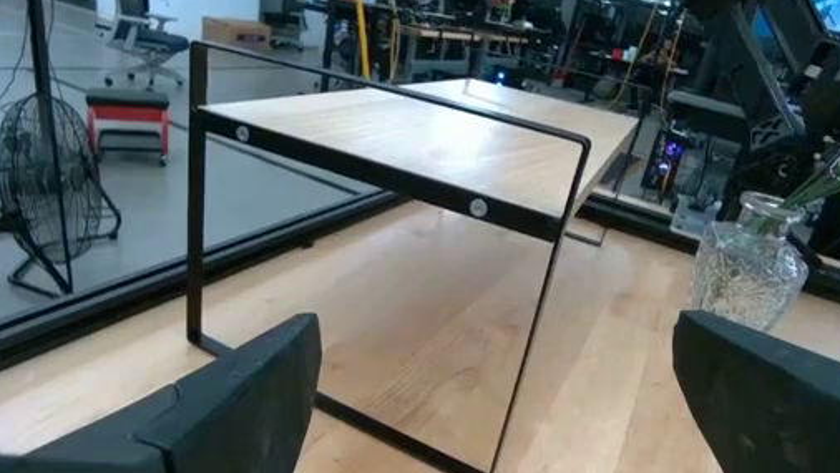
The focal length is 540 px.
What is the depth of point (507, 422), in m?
0.279
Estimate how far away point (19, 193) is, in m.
1.517
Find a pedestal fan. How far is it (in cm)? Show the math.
Position in the image: (52, 195)
Edges: (1, 201), (102, 187)
Apparent size = √((102 - 1)² + (201 - 187)²) = 102 px
Real size ≈ 31.6 cm
Distance = focal length · real size / apparent size = 540 · 31.6 / 102 = 167.3 cm
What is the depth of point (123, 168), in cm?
247.0
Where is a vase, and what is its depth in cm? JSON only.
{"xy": [749, 271], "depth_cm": 37.8}
